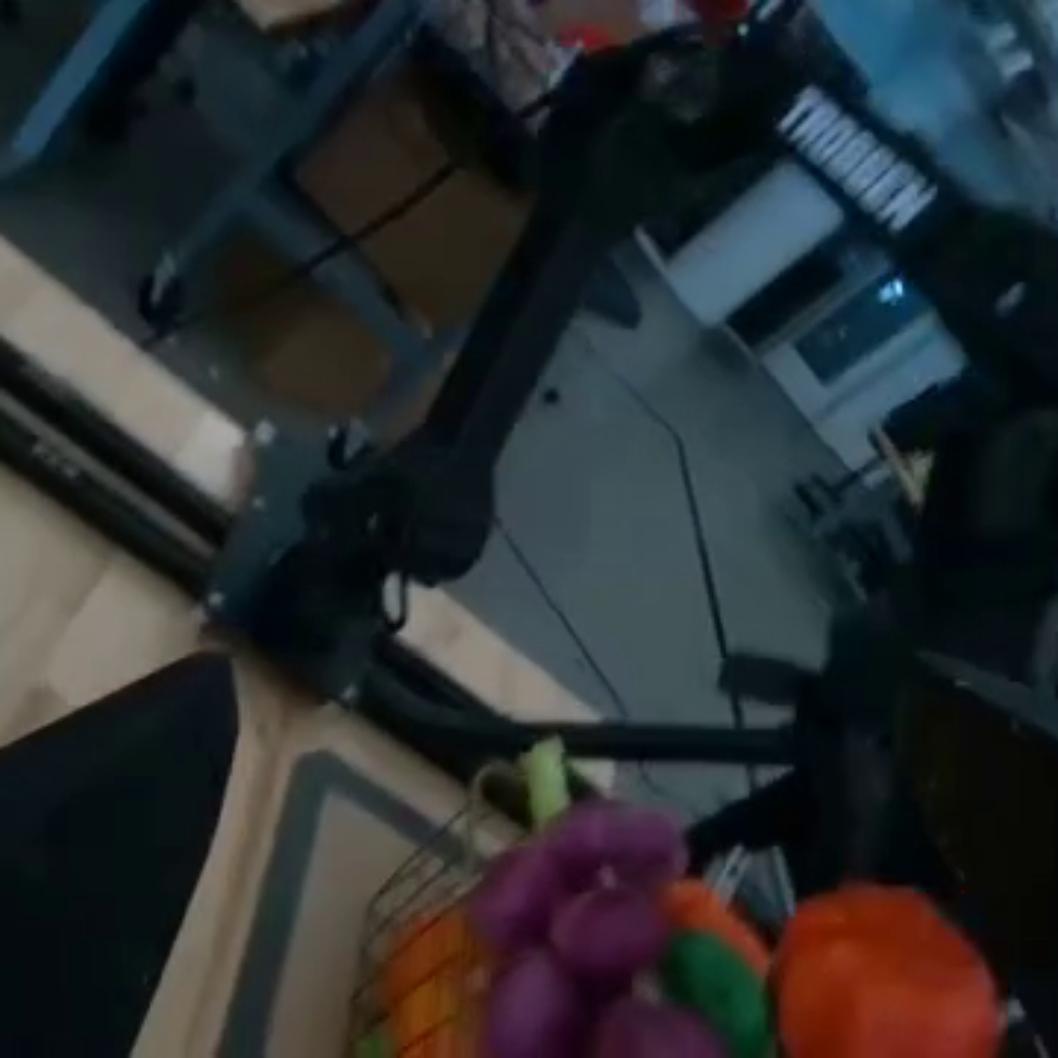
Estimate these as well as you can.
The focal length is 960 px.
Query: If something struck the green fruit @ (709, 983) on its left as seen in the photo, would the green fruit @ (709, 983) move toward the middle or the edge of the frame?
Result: The edge
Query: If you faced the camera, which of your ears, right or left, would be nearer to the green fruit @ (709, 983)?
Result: Left
